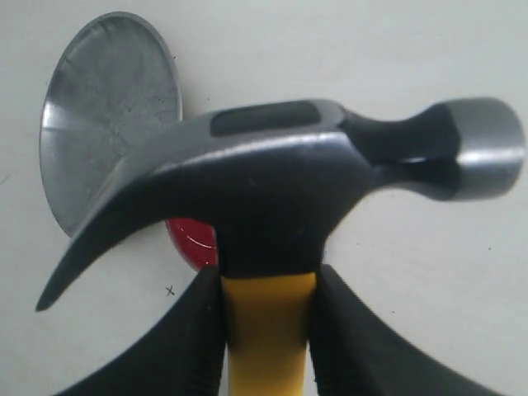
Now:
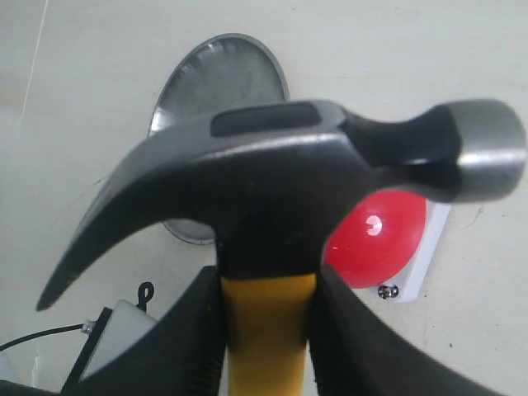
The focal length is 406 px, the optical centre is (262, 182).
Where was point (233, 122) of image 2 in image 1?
on the gripper
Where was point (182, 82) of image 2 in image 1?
[72, 69]
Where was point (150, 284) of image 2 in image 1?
hidden
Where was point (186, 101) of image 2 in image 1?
[78, 90]
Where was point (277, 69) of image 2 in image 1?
[164, 50]
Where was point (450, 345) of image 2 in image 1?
hidden
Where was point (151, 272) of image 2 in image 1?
hidden
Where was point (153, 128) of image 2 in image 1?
[46, 121]
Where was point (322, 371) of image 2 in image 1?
on the gripper
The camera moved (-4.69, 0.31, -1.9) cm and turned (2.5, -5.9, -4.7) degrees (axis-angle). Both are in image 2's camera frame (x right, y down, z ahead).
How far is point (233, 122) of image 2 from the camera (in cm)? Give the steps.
Match in image 1: it moves with the camera, so can't triangulate
Estimated depth ≈ 8.1 cm
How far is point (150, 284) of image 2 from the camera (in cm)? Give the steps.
Match in image 1: hidden, so can't triangulate
Estimated depth ≈ 45.1 cm
